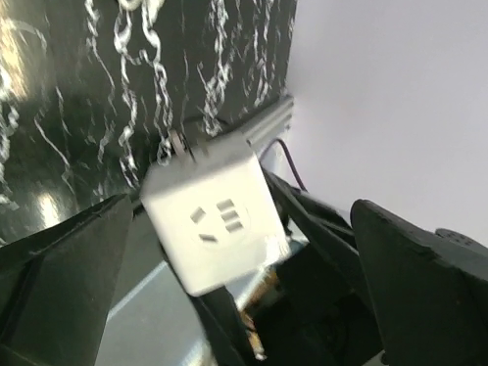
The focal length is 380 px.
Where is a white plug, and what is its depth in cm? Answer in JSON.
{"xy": [207, 201], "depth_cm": 18.4}
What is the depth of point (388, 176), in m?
0.818
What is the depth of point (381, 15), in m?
0.692
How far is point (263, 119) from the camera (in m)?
0.741
